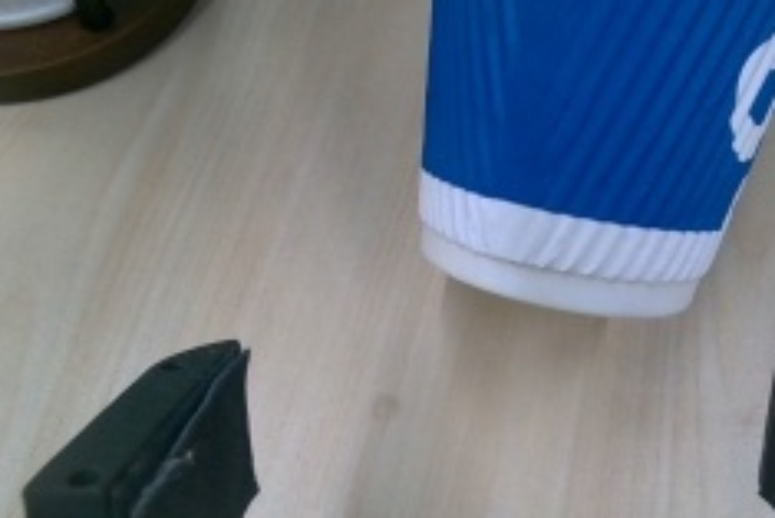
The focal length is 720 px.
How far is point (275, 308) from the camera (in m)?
0.164
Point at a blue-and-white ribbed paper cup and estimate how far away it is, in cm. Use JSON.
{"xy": [615, 44], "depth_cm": 10.4}
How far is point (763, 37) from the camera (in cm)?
10.7
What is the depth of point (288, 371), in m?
0.158
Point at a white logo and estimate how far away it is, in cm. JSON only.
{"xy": [770, 61], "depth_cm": 11.0}
